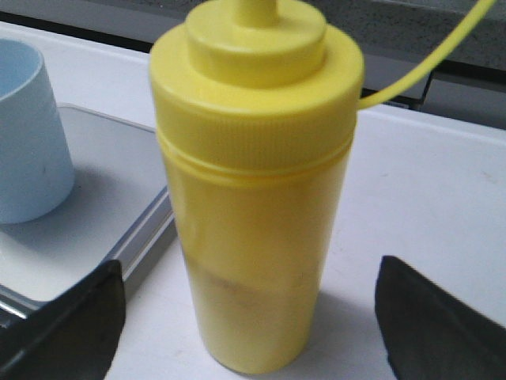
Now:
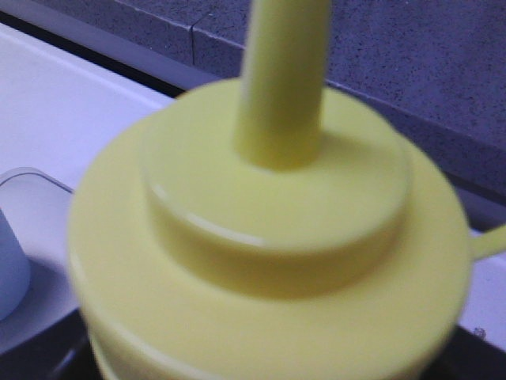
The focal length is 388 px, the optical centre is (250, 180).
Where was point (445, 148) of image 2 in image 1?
hidden
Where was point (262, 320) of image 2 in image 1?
out of view
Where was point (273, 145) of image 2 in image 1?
out of view
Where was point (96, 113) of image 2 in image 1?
[112, 77]
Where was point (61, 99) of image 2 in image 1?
[77, 70]
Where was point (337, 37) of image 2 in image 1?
out of view
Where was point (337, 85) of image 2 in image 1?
out of view
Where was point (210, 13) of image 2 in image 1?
out of view
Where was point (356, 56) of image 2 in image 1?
out of view
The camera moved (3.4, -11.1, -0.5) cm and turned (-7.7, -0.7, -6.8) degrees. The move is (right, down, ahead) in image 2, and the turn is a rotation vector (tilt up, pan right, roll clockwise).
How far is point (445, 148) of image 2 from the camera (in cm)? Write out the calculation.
Match in image 1: hidden, so can't triangulate
Estimated depth ≈ 30.0 cm
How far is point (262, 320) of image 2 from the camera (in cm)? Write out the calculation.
Match in image 1: out of view, so can't triangulate
Estimated depth ≈ 5.4 cm
